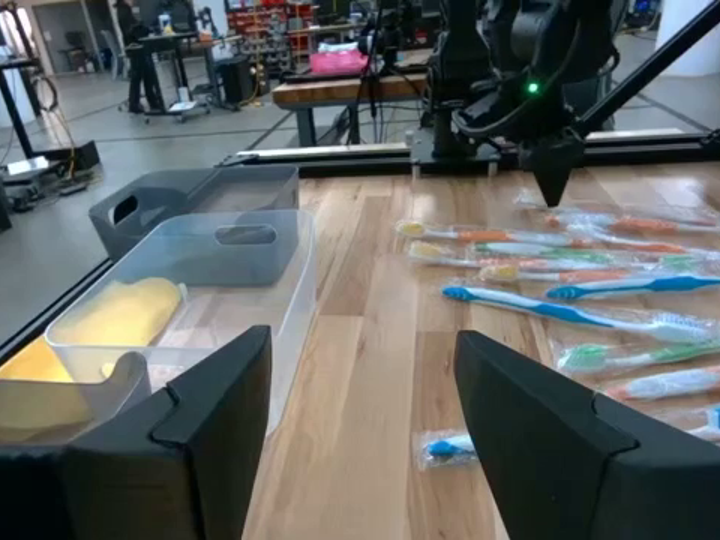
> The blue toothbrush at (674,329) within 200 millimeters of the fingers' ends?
no
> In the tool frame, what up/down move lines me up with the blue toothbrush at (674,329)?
down by 91 millimeters
